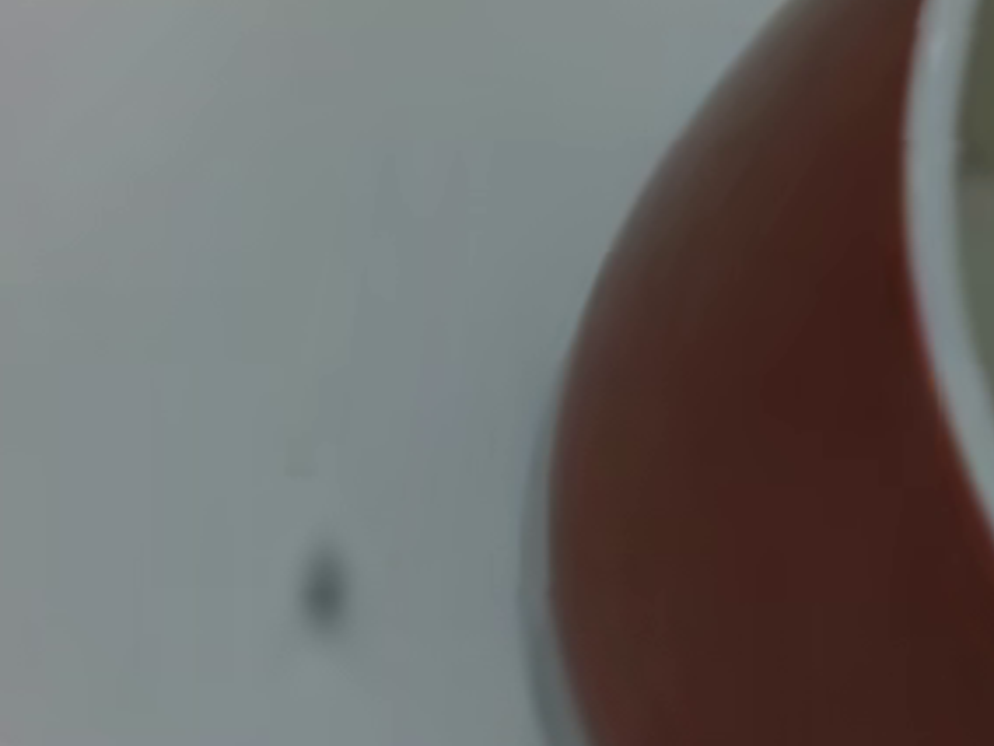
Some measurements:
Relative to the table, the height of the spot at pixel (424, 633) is 0.000 metres.
